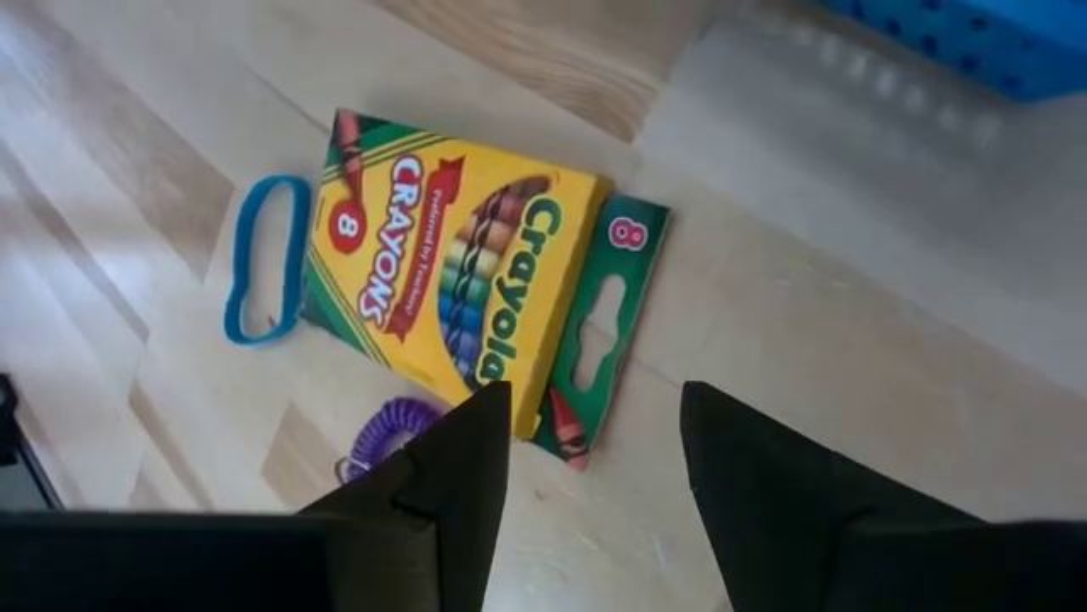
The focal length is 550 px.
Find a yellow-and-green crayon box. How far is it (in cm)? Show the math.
Location: (454, 220)
Endpoints: (404, 374), (475, 143)
Size in the image = sqrt((475 - 404)**2 + (374 - 143)**2) = 242 px
Physical size ~ 6.9 cm
Distance from the camera = focal length * physical size / size in the image = 550 * 6.9 / 242 = 15.7 cm
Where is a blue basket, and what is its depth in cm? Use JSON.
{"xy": [1009, 41], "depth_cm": 8.4}
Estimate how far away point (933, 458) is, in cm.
11.0
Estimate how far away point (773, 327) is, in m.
0.124
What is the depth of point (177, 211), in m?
0.246
